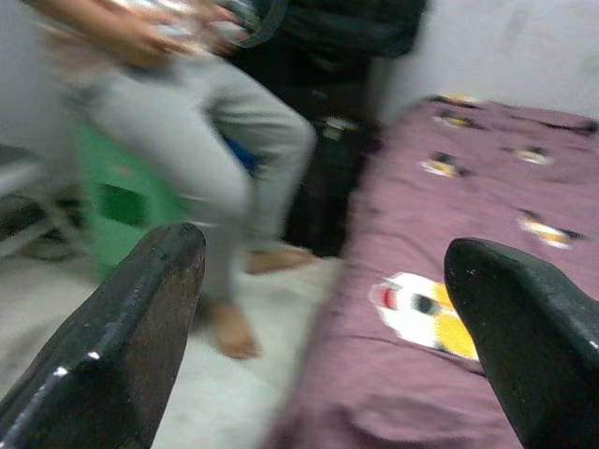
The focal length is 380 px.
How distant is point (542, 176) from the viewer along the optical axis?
1000mm

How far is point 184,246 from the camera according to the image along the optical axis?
86mm

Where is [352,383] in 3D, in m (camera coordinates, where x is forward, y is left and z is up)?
(0.448, -0.059, -0.186)

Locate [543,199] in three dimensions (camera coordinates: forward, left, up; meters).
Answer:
(0.899, -0.571, 0.062)

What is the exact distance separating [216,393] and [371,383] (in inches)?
21.12

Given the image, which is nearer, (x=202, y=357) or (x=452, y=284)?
(x=452, y=284)

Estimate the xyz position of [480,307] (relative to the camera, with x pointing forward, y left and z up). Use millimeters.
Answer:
(86, -40, -18)

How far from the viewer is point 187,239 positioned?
89 mm

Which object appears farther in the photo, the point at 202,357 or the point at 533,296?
the point at 202,357

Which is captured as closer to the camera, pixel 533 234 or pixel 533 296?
pixel 533 296

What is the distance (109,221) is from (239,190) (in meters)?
0.425

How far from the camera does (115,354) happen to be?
57mm

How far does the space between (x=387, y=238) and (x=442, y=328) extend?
21.7 centimetres

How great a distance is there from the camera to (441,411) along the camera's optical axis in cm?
40.4

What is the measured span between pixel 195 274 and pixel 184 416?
33.79 inches

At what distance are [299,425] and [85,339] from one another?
1.481ft

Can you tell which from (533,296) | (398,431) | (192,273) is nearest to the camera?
(533,296)

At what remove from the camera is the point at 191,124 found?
751 mm

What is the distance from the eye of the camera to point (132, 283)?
0.068 metres

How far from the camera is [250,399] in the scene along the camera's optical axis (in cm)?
85.6

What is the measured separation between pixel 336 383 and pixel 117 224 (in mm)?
741

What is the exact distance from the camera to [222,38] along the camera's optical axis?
900 mm

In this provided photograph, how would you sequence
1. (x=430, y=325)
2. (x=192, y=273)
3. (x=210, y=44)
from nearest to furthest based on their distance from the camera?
1. (x=192, y=273)
2. (x=430, y=325)
3. (x=210, y=44)
